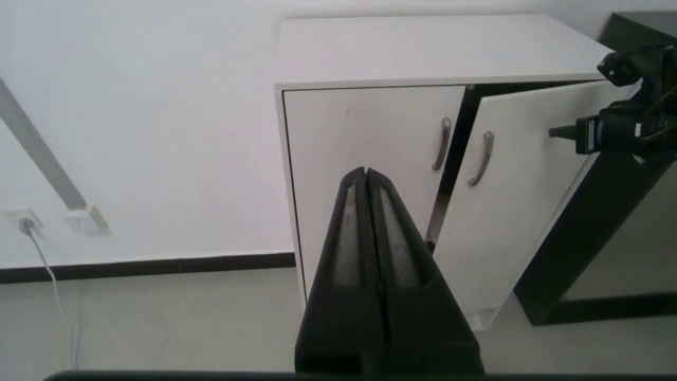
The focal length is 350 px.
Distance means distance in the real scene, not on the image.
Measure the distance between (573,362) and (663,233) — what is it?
16.90 inches

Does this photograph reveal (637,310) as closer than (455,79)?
No

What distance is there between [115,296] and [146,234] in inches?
9.54

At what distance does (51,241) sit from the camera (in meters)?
0.951

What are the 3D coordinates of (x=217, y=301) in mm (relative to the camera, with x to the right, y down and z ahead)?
(-353, 314, 1018)

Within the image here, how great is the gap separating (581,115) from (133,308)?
1161 mm

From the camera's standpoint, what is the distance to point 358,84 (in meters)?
0.423

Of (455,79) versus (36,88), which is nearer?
(455,79)

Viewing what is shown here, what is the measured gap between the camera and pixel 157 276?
3.507 ft

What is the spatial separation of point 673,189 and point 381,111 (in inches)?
23.43

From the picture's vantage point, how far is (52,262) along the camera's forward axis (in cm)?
101.0

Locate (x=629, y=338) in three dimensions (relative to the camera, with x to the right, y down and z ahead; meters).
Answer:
(0.840, 0.411, 0.982)

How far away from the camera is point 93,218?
0.878 m

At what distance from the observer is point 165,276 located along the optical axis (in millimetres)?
1069

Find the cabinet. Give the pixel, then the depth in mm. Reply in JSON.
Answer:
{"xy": [423, 159], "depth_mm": 518}

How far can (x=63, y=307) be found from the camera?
1.005 m

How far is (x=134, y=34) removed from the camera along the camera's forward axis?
2.026 ft

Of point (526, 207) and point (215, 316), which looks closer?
point (526, 207)
